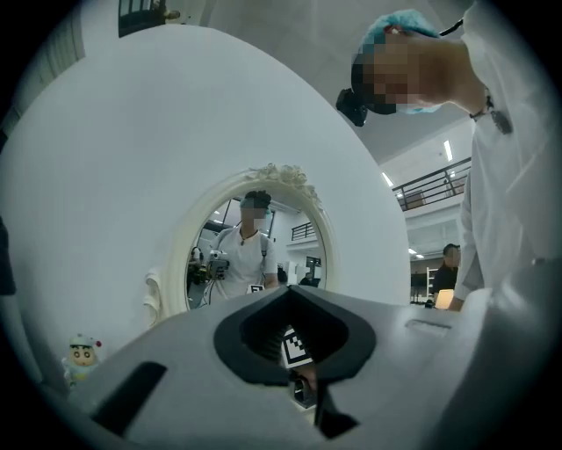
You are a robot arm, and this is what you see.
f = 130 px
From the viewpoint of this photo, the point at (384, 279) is 71.3 cm away.
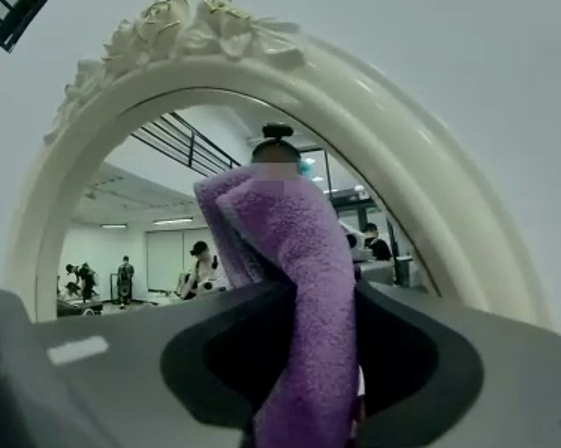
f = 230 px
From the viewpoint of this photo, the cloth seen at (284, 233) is 11.3 cm away.
